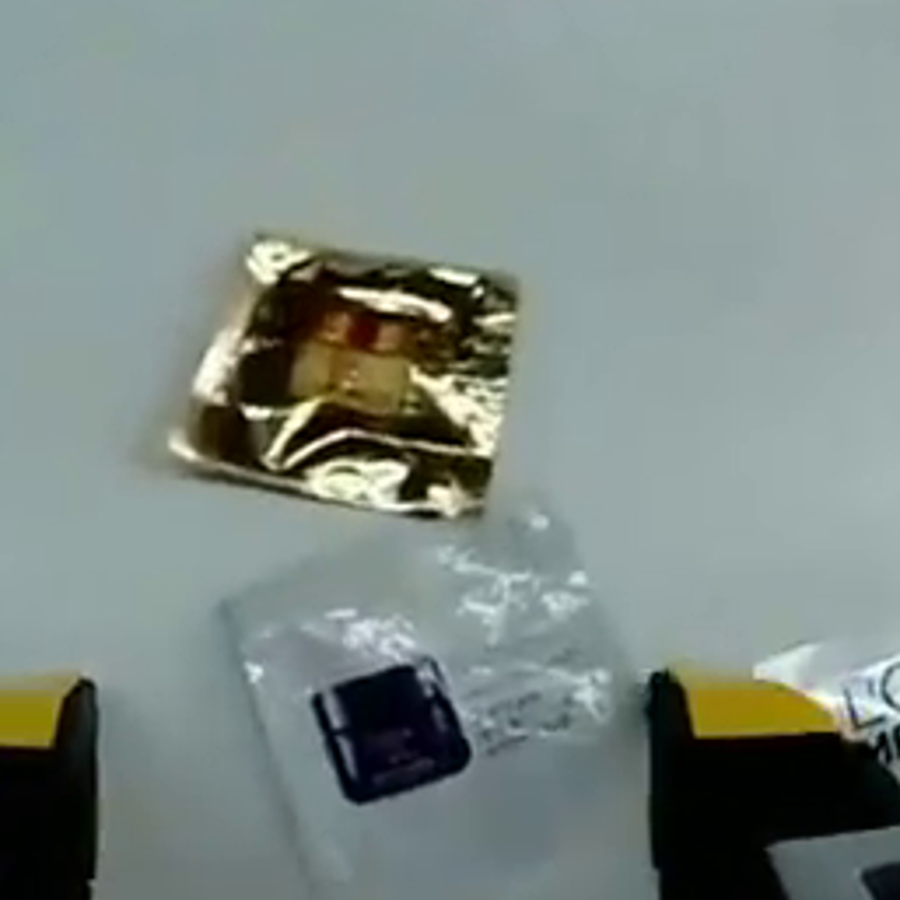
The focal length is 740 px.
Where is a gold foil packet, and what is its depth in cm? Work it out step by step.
Pixel: (351, 383)
Edge pixels: (206, 350), (502, 404)
Size in pixels = √((502 - 206)² + (404 - 350)²) = 301 px
Real size ≈ 6.4 cm
Distance from the camera = focal length × real size / size in pixels = 740 × 6.4 / 301 = 15.7 cm
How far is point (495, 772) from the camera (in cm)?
11.2
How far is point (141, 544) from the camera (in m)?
0.136
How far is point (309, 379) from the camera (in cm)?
15.5
